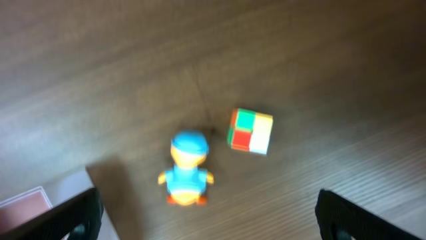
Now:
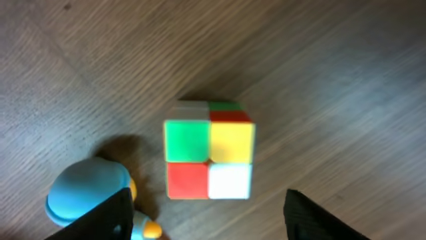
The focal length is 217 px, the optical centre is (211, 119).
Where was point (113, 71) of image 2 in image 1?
[216, 96]
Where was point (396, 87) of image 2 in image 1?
[342, 141]
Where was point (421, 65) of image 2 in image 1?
[353, 134]
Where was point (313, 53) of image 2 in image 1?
[306, 114]
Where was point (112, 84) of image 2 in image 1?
[214, 101]
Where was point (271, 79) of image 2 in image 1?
[285, 120]
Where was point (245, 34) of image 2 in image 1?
[278, 97]
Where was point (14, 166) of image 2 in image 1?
[147, 126]
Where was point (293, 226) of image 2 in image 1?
on the gripper
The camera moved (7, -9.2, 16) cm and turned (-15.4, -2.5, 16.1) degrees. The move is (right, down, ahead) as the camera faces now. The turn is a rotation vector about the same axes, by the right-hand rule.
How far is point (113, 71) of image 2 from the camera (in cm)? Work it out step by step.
Same point in image 1: (216, 96)
Lens distortion: small
Without the rotation = (216, 96) rotated by (15.4, 2.5, -16.1) degrees = (210, 33)
Disparity in x = 210 - 113 = 97 px
Pixels from centre = 210 - 211 = -1 px
Depth = (focal length · move right - pixels from centre · move ahead) / disparity = (217 · 7 - (-1) · 16) / 97 = (1519 - (-16)) / 97 = 1535 / 97 = 15.8 cm
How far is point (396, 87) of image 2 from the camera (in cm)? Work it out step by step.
Same point in image 1: (342, 141)
Lens distortion: small
Without the rotation = (342, 141) rotated by (15.4, 2.5, -16.1) degrees = (352, 42)
Disparity in y = 42 - 87 = -45 px
Pixels from centre = 42 - 119 = -77 px
Depth = (focal length · move down - pixels from centre · move ahead) / disparity = (217 · (-9.2) - (-77) · 16) / (-45) = (-1996.4 - (-1232)) / (-45) = -764.4 / (-45) = 17.0 cm
